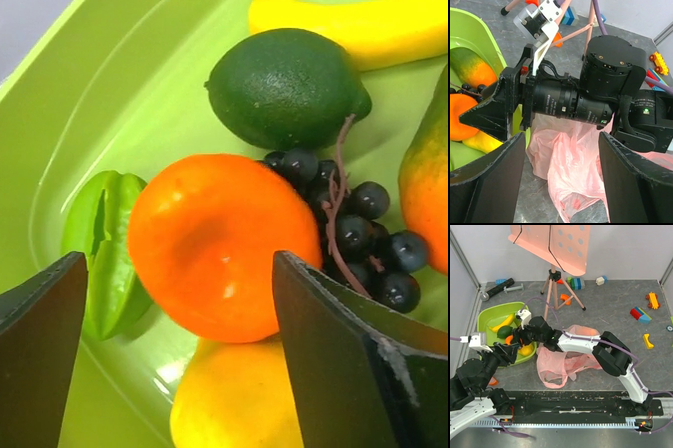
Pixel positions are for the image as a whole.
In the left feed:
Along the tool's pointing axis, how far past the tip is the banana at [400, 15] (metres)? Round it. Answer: 0.14 metres
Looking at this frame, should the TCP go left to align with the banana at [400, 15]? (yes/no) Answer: No
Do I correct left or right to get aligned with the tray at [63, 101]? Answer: Left
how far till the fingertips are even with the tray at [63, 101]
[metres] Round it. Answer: 0.16 metres
